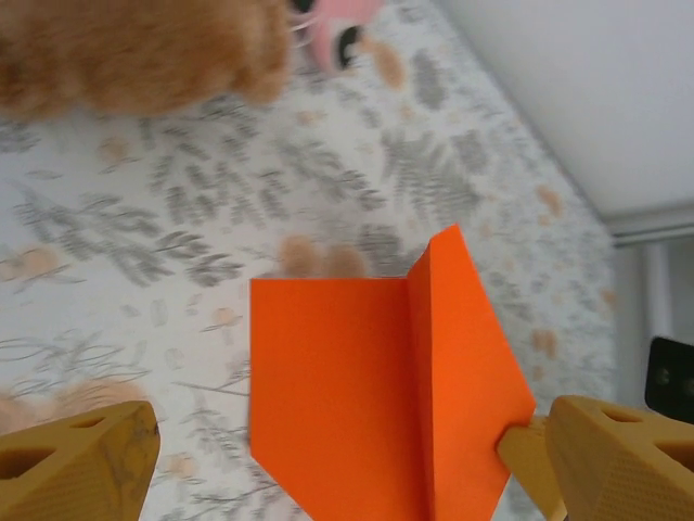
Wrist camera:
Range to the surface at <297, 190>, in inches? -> The surface at <297, 190> sits about 11.2 in away.
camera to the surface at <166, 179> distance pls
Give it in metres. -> Looks like 0.224 m.
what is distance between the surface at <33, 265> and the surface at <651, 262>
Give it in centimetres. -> Best guess: 92.7 cm.
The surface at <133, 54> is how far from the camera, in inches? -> The camera is 6.3 in from the surface at <133, 54>.
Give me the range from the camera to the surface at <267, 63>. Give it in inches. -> It's 8.0 in away.
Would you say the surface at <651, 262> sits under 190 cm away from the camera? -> yes
